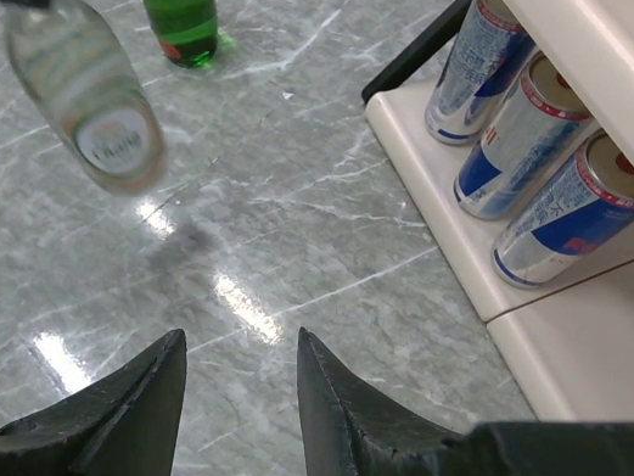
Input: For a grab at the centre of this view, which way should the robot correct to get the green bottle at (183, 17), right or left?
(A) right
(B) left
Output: B
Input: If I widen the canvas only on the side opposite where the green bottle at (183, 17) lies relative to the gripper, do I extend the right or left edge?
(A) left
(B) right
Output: B
